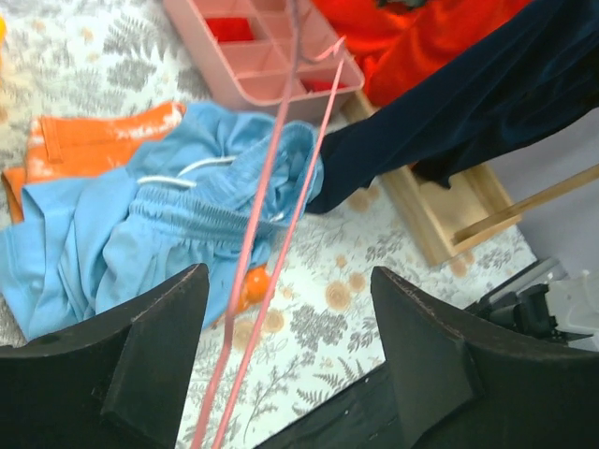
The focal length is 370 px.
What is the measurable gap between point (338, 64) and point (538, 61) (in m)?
0.335

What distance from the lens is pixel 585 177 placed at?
0.480 meters

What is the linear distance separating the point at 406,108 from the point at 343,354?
0.320m

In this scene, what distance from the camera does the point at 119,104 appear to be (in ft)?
1.640

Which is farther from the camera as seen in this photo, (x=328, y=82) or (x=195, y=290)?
(x=328, y=82)

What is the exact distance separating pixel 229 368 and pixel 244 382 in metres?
0.024

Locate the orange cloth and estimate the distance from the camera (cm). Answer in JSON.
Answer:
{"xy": [89, 140], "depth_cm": 42.2}

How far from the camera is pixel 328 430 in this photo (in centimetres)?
43.9

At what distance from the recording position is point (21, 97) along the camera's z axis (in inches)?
17.64

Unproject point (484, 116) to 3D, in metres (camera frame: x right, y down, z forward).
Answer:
(0.250, -0.145, 0.473)

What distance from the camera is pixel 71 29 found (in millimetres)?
517

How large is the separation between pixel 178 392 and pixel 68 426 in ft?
0.171

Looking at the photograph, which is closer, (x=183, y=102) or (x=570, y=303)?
(x=570, y=303)

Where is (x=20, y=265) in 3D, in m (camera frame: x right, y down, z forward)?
(-0.260, 0.036, 0.346)

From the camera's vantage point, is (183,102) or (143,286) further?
(183,102)

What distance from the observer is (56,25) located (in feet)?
1.670

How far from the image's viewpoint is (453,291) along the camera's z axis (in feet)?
2.031

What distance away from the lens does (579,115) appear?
520 mm
